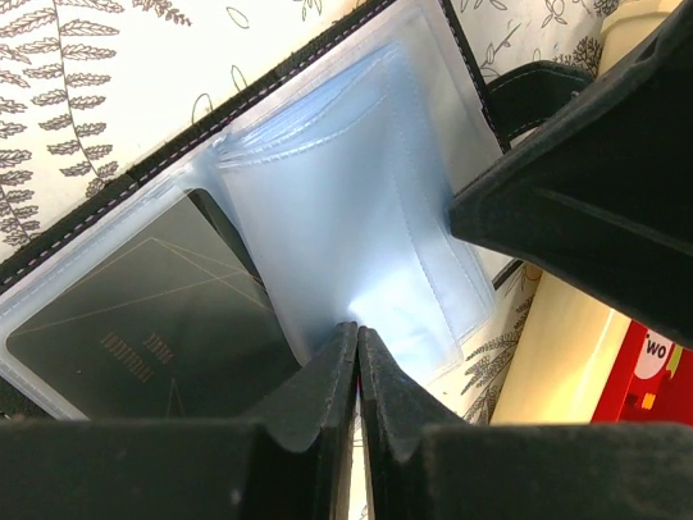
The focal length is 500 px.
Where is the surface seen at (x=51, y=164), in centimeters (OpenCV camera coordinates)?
(-6.5, -2.1, 11.3)

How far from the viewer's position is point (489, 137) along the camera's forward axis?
0.528ft

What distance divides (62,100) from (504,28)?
131mm

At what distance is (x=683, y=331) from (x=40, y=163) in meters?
0.146

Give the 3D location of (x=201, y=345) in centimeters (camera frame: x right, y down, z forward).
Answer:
(-3.6, 2.1, 12.5)

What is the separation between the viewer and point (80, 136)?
4.49 inches

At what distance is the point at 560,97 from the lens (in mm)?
153

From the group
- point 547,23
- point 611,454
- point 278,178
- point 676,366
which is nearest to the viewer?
point 611,454

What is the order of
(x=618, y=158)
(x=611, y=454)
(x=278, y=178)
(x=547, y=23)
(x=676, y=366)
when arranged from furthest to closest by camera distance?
1. (x=676, y=366)
2. (x=547, y=23)
3. (x=278, y=178)
4. (x=618, y=158)
5. (x=611, y=454)

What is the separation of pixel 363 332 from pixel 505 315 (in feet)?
0.253

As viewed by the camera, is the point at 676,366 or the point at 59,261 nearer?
the point at 59,261

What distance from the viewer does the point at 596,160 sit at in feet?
0.355

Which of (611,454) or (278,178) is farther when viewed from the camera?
(278,178)

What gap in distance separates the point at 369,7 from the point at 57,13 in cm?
7.6

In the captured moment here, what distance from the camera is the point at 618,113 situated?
0.098 m

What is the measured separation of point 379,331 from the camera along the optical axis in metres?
0.155

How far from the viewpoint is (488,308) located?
175mm

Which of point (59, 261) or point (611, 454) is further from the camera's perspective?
point (59, 261)

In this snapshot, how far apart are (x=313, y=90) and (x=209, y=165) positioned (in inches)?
1.31

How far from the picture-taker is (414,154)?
146 mm

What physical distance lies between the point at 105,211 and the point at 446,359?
11.5 cm

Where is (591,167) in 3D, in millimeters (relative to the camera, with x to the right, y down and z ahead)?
(54, -21, 110)

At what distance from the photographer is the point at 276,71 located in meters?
0.131
